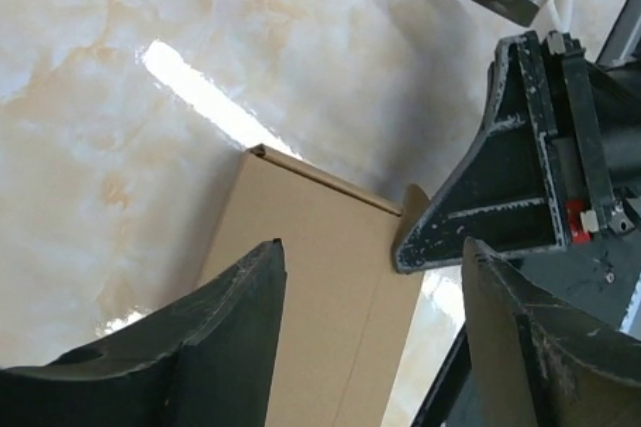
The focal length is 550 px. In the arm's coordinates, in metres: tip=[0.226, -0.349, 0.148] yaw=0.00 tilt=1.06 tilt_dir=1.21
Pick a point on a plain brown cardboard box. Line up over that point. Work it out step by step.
Plain brown cardboard box: at (350, 303)
Spot straight below the gripper: (227, 245)
Offset right in the image: about 0.053 m
Offset up in the image: about -0.028 m
Image right, in the arm's axes = (cos(yaw), sin(yaw)) = (cos(0.00), sin(0.00)) = (1.000, 0.000)
Image up, in the arm's axes = (-sin(yaw), cos(yaw)) = (0.000, 1.000)
Move = offset right * image right + offset up * image up = 0.053 * (1.000, 0.000) + (-0.028) * (0.000, 1.000) = (0.053, -0.028) m
Goal = tip + move = (0.226, -0.349) + (0.053, -0.028) = (0.279, -0.377) m
Length of the move = sqrt(0.053^2 + (-0.028)^2) = 0.060 m
Lined up before moving (within 0.02 m)? 0.060 >= 0.02, so no
